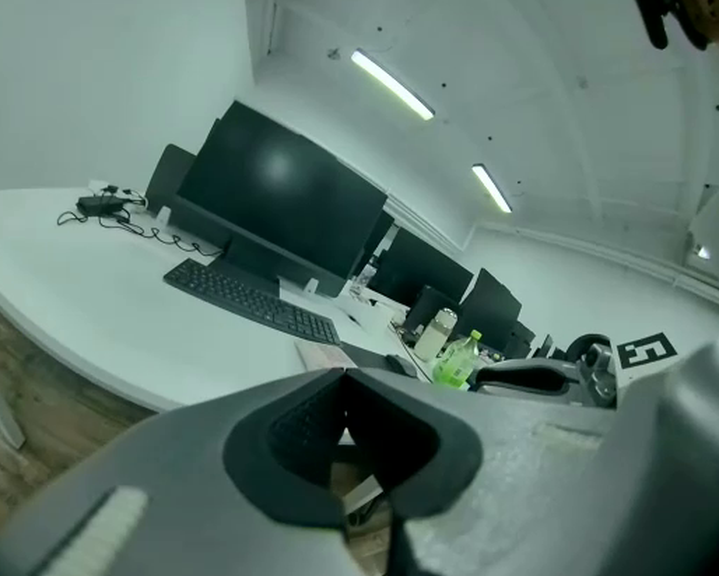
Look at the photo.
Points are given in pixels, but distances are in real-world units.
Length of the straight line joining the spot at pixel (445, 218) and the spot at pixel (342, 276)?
Around 3.7 meters.

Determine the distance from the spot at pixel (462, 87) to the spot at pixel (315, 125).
Estimated: 2.1 meters.

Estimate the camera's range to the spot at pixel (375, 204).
The depth is 0.6 meters.

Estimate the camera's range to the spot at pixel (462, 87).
Depth: 1.7 meters.

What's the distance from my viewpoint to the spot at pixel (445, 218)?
I'd say 3.7 meters.

